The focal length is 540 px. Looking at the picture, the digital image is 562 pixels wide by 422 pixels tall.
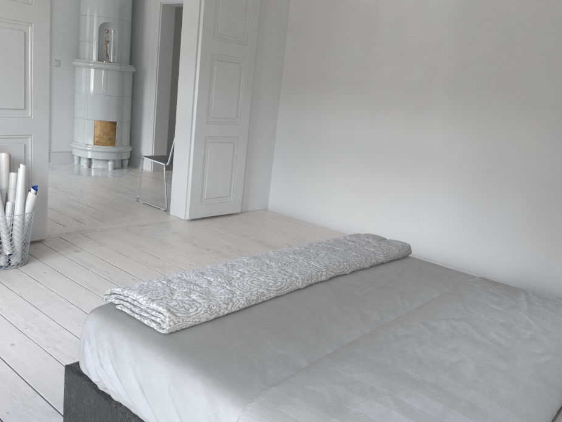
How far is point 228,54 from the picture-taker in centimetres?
481

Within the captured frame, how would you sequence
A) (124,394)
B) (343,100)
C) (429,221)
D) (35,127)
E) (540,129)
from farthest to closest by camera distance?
1. (343,100)
2. (429,221)
3. (540,129)
4. (35,127)
5. (124,394)

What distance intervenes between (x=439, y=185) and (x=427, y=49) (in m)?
1.12

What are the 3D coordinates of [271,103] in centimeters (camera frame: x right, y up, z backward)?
(-10, 108, -546)

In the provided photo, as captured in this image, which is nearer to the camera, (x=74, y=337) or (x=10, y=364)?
(x=10, y=364)

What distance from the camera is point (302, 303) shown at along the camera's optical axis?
5.95 feet

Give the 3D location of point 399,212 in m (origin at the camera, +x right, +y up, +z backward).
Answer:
(1.04, -0.01, -4.77)

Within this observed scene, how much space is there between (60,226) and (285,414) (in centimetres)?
358

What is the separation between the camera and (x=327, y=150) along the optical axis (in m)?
5.21

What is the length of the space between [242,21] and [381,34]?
1.23 meters

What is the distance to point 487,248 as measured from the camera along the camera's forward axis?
4.29 m

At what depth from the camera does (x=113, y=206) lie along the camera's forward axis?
5.16 m

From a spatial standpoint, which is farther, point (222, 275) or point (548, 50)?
point (548, 50)

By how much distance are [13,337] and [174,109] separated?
20.3ft

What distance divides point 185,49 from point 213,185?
1.23 metres

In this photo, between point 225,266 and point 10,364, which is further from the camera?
point 10,364

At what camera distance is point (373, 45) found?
188 inches

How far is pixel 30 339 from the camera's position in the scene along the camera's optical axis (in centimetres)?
250

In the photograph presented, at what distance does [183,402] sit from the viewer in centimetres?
135

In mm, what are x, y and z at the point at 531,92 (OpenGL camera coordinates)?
(1831, 864, -3971)

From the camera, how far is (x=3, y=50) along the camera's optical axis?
133 inches

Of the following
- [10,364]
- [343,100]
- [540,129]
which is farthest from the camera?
[343,100]

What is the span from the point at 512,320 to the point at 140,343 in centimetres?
115
